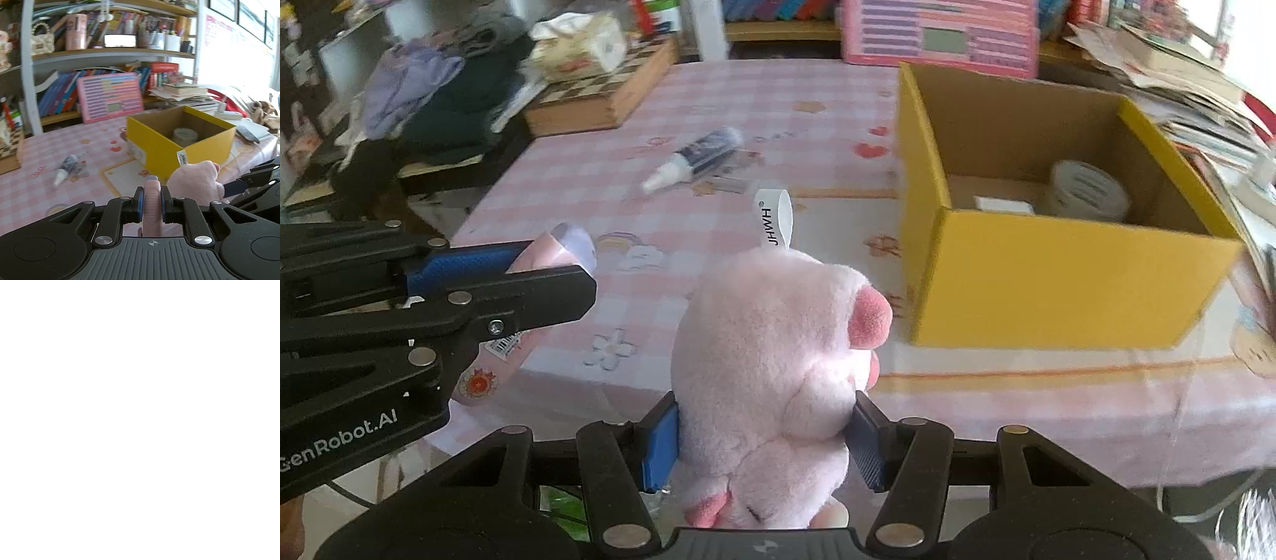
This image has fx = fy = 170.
> depth from camera for the point at 50,95
Options: 686 mm | 1167 mm
686 mm
> 100 mm: is the plush pig at 195,181 farther than that from the camera?
Options: No | Yes
Yes
> Say which is more distant from the camera: the small packet at 81,168 or the point at 157,140.
Options: the small packet at 81,168 | the point at 157,140
the small packet at 81,168
